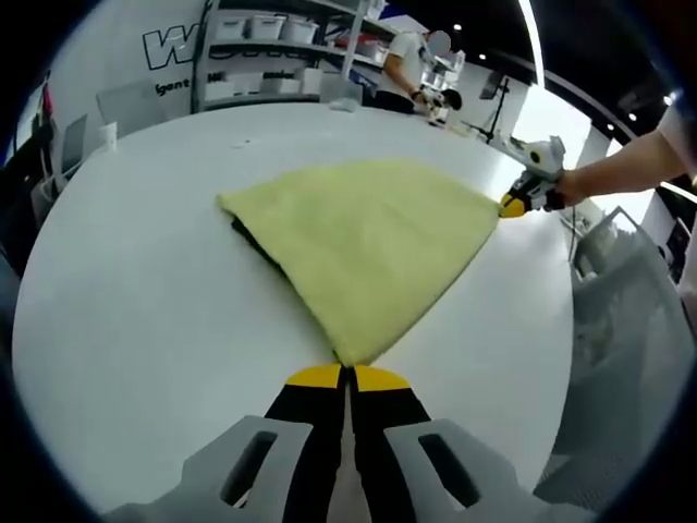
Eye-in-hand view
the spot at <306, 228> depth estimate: 19.3 centimetres
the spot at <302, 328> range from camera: 13.4 centimetres
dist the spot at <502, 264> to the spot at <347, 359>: 21.9 centimetres
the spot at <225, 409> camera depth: 8.8 centimetres
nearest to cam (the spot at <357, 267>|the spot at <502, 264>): the spot at <357, 267>
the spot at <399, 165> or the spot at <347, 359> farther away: the spot at <399, 165>
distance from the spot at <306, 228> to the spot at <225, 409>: 15.0 centimetres
